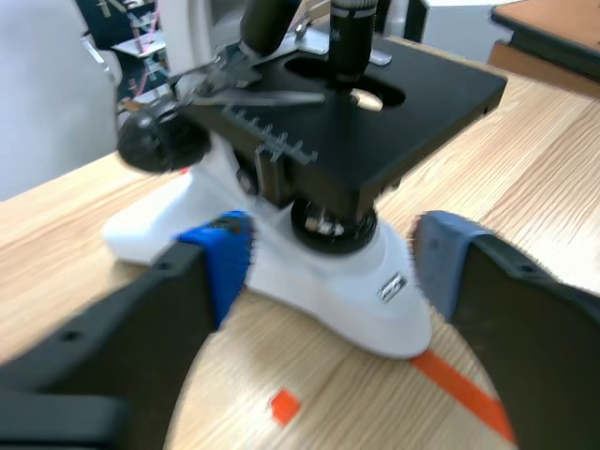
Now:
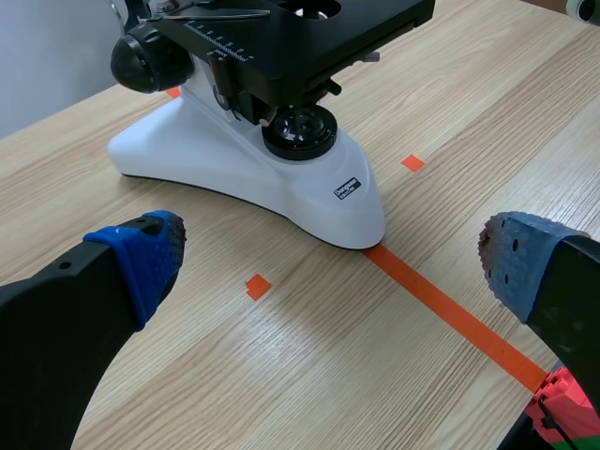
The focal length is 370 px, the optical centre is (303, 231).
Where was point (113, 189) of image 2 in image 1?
[106, 277]
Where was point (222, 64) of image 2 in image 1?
[277, 165]
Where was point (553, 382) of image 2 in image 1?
out of view
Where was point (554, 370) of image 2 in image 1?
out of view
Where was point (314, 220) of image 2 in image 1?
[354, 325]
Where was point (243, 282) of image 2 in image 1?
[266, 401]
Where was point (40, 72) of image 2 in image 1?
[26, 132]
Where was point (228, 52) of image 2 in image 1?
[283, 147]
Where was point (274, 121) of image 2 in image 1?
[305, 209]
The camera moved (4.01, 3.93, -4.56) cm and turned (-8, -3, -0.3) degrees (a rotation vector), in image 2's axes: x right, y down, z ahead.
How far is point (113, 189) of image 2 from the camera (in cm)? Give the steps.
Match in image 1: (106, 277)
Lens distortion: small
Without the rotation = (106, 277) rotated by (8, 3, 0.3) degrees = (131, 224)
Shift in y = 224 - 189 = 35 px
Pixels from centre = 224 - 231 = -7 px
Depth = (focal length · move down - pixels from centre · move ahead) / shift = (370 · 3.93 - (-7) · (-4.56)) / 35 = (1454.1 - 31.92) / 35 = 1422.18 / 35 = 40.6 cm
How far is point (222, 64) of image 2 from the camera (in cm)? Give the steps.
Match in image 1: (277, 165)
Lens distortion: small
Without the rotation = (277, 165) rotated by (8, 3, 0.3) degrees = (296, 110)
Shift in x = 296 - 222 = 74 px
Pixels from centre = 296 - 303 = -7 px
Depth = (focal length · move right - pixels from centre · move ahead) / shift = (370 · 4.01 - (-7) · (-4.56)) / 74 = (1483.7 - 31.92) / 74 = 1451.78 / 74 = 19.6 cm
